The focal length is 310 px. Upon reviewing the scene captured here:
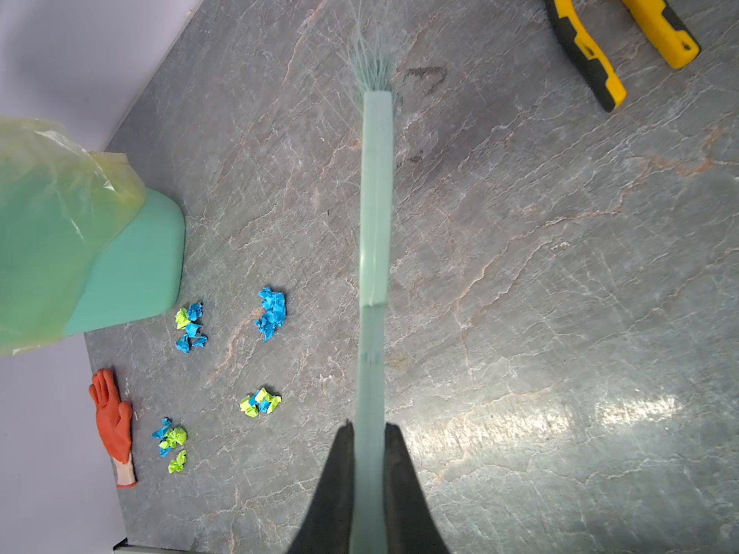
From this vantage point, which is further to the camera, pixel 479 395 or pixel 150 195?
pixel 150 195

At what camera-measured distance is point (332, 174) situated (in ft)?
1.10

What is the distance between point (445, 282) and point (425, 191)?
8.0 centimetres

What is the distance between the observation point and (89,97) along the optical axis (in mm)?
518

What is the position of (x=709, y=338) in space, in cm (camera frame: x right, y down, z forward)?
(21.7, 3.6, 20.2)

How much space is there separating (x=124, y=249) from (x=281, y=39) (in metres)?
0.32

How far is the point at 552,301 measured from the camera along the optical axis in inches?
9.55

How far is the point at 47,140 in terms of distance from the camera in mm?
332

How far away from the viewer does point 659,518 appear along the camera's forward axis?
0.727 ft

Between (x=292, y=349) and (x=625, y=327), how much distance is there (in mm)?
322

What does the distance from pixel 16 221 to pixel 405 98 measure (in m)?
0.40

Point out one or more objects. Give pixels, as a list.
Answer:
- brush (377, 192)

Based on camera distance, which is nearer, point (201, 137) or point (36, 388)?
point (201, 137)

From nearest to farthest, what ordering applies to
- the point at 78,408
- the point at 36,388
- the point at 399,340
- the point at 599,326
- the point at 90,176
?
the point at 599,326 < the point at 399,340 < the point at 90,176 < the point at 36,388 < the point at 78,408

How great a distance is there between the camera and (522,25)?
23.7cm

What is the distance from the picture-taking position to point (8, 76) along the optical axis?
45.8 centimetres

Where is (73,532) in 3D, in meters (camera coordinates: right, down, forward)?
(-0.614, 0.494, 0.651)

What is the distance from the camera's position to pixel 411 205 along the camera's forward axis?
0.29 m
